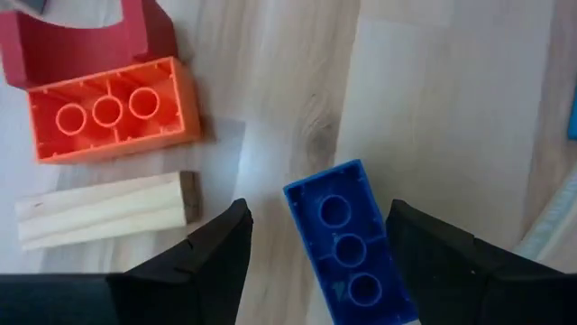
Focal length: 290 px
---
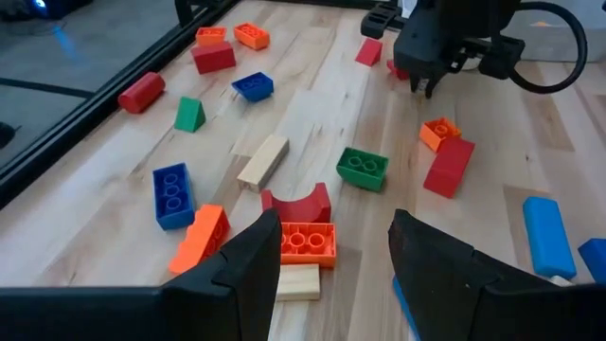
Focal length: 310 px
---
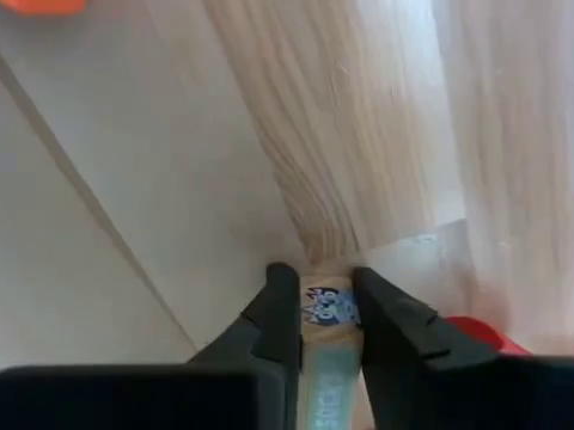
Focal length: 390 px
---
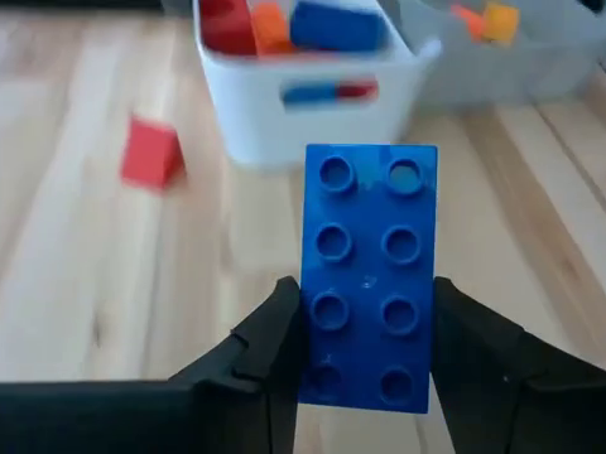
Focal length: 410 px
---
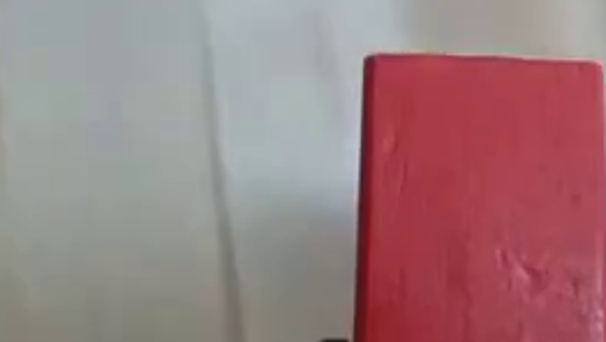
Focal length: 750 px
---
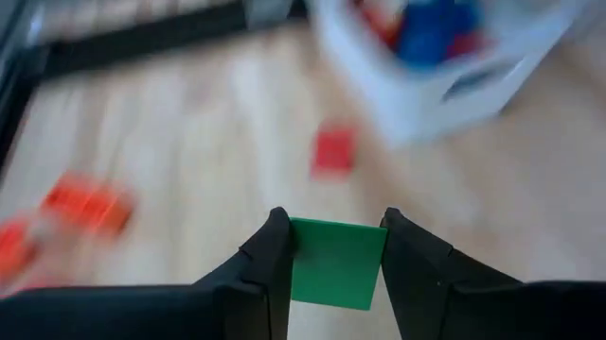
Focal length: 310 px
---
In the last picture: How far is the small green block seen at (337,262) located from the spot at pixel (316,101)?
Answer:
23 cm
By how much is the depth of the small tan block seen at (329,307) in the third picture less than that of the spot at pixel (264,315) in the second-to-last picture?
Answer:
7 cm
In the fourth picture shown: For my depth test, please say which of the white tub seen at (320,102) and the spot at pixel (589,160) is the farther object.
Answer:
the spot at pixel (589,160)
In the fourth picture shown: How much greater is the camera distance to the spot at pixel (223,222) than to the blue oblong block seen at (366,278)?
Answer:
15 cm
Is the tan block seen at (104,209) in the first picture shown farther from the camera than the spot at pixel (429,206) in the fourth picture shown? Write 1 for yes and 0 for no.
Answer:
1
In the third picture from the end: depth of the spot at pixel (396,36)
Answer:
28 cm
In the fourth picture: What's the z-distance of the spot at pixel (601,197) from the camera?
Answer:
28 cm
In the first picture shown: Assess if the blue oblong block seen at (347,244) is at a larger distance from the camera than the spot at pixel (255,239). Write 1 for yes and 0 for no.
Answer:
0
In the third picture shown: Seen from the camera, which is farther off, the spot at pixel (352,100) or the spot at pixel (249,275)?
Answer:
the spot at pixel (249,275)
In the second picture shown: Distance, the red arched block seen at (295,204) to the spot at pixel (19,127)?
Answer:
219 cm
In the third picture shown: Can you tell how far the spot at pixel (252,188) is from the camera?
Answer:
9 cm
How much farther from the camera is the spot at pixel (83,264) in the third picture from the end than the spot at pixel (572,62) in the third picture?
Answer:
14 cm
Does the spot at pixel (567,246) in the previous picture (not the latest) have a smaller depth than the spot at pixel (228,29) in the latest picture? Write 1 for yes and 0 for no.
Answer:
1
